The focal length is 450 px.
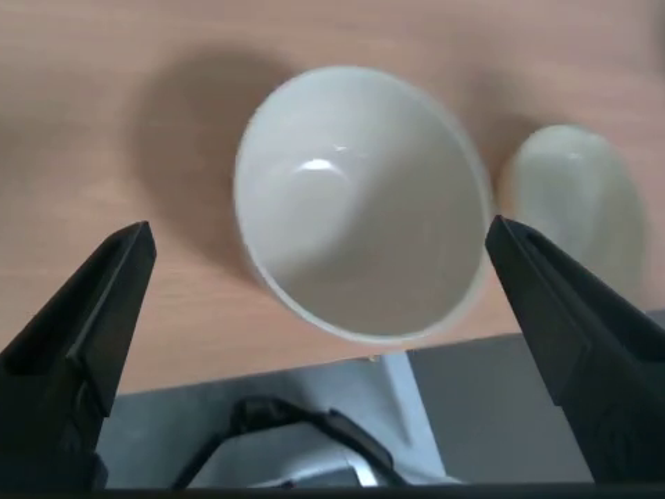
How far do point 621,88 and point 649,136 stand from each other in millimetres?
48

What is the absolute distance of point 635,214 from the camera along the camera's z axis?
377 millimetres

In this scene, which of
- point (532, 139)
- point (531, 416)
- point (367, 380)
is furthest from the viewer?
point (367, 380)

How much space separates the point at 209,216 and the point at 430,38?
213 mm

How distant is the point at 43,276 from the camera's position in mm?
190

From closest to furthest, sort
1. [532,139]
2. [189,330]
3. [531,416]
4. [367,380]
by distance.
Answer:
[189,330]
[532,139]
[531,416]
[367,380]

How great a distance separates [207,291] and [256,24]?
0.17 meters

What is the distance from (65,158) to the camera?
20.6cm

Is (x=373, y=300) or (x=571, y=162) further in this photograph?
(x=571, y=162)

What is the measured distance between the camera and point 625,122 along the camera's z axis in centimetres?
40.3

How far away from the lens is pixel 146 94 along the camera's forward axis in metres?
0.23

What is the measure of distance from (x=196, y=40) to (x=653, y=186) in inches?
14.80

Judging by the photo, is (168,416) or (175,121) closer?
(175,121)

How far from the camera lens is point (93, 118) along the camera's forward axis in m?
0.22

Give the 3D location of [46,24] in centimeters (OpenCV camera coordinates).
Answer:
(-14.6, -11.5, 21.8)

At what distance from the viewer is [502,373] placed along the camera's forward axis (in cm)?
86.4

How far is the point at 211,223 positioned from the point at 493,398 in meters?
0.82

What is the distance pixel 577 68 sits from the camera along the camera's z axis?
0.39 m

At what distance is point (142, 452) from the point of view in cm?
87.3

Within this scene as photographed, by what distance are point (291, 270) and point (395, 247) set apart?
6.3 cm

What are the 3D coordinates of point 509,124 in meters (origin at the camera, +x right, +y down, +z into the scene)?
(0.127, -0.091, 0.342)

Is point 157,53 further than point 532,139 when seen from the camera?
No

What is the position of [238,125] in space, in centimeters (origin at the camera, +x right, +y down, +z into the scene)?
(-5.2, -6.9, 24.9)
